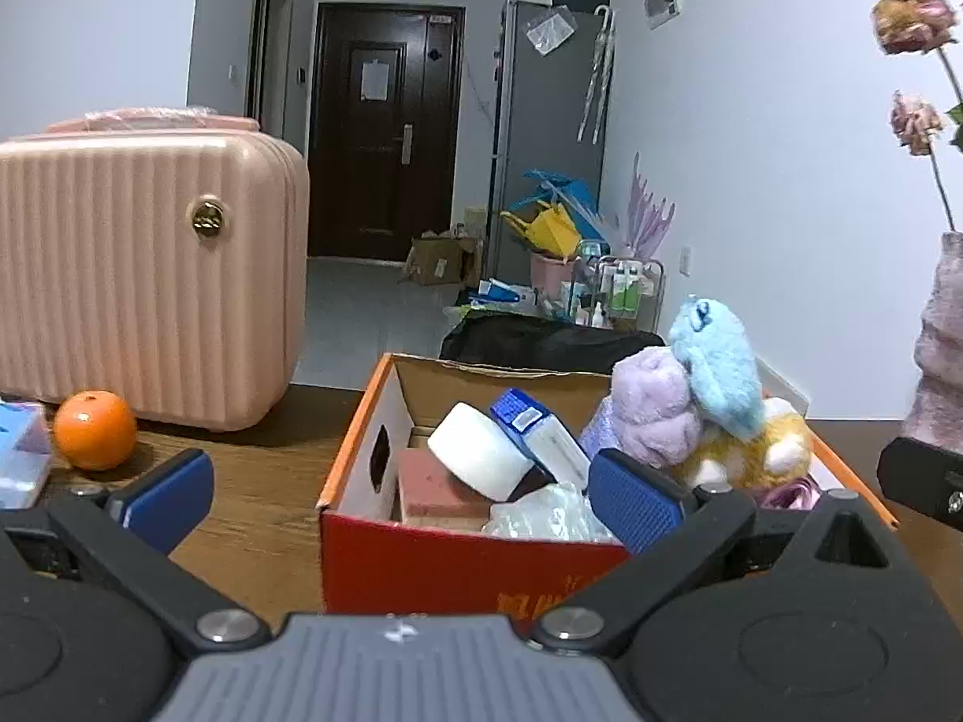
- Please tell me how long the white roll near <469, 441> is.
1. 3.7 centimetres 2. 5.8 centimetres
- 2.
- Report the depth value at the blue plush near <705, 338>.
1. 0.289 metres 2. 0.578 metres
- 1.
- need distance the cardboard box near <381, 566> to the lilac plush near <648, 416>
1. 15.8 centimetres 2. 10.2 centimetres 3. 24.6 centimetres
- 1.
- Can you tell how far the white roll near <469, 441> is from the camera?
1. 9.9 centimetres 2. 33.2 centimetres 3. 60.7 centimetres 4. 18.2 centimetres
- 2.
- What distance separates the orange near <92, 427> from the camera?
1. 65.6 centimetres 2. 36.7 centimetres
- 2.
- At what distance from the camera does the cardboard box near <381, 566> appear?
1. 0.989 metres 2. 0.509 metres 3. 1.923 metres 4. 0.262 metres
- 4.
